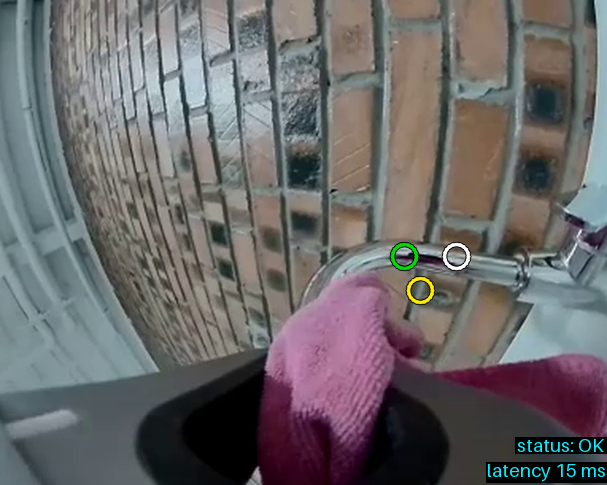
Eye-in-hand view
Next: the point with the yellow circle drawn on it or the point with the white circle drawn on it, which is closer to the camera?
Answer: the point with the white circle drawn on it
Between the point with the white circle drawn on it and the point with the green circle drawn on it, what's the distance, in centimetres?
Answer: ~3.9 centimetres
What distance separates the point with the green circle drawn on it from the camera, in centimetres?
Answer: ~16.8 centimetres
